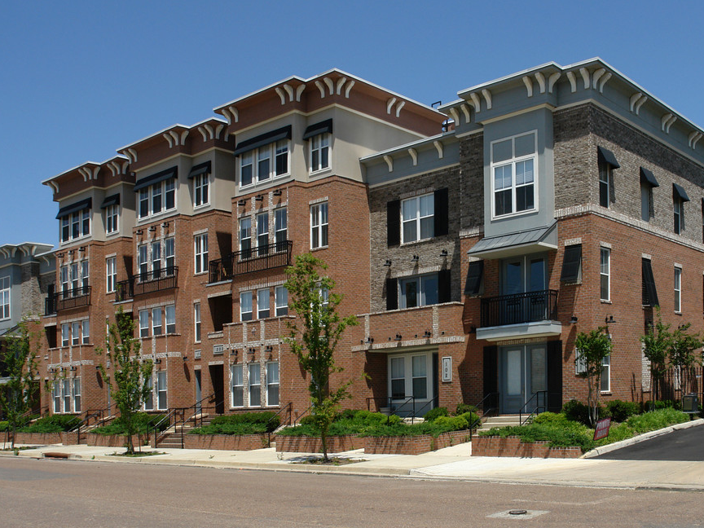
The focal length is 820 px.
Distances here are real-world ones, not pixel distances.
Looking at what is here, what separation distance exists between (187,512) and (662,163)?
24.5 m

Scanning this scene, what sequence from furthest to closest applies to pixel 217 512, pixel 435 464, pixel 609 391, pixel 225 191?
pixel 225 191 > pixel 609 391 > pixel 435 464 > pixel 217 512

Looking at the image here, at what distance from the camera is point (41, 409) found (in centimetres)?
5514

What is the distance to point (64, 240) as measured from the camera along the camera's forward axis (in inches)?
2130

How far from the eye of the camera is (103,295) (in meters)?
50.4

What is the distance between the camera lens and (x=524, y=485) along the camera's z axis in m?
17.2

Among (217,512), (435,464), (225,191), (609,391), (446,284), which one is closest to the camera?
(217,512)

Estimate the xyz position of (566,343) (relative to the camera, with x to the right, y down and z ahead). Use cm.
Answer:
(718, 266, 2695)

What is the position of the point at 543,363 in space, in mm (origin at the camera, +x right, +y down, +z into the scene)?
(6701, 3492, 28210)

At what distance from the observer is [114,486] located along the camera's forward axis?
1990 cm

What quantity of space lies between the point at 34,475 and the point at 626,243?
20.5 meters

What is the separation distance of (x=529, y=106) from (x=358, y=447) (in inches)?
515

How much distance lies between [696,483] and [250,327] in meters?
24.6

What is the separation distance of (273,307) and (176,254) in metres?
9.03

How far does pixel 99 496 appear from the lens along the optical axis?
17.7 m

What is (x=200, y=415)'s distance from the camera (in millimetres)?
42033

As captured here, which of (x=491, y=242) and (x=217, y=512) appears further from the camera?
(x=491, y=242)

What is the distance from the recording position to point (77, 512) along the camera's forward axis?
599 inches

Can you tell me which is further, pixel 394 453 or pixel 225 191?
pixel 225 191

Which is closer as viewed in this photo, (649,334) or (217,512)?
(217,512)

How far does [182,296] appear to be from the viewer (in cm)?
4384

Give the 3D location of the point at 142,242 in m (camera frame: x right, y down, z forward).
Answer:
(-11.64, -1.21, 47.04)

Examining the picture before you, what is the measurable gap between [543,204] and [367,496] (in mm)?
15017
